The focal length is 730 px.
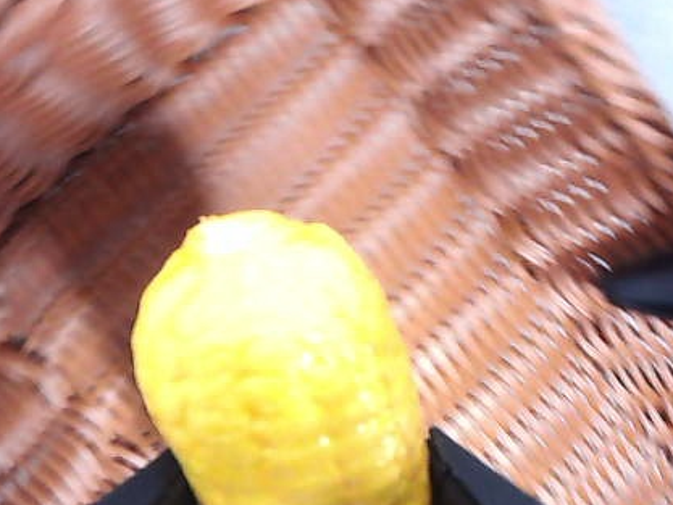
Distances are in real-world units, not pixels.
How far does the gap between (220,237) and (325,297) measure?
0.073 feet

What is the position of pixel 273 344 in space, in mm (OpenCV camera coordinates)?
(-10, 15, 118)

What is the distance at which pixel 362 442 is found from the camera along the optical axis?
12.5 cm

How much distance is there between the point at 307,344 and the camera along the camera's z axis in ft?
0.39

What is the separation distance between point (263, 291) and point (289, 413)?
0.02 m

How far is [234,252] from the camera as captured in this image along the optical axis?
0.13 m

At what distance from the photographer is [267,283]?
123 millimetres

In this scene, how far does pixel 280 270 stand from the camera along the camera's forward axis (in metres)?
0.12

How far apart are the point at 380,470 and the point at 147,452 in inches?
5.27

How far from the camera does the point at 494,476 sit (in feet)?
0.47

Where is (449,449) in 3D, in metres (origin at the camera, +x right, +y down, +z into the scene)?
(0.024, 0.041, 0.151)

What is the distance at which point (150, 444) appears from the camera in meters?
0.24

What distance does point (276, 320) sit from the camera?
11.9 cm

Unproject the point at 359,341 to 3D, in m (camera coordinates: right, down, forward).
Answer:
(0.004, 0.015, 0.124)

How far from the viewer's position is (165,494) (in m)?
0.13
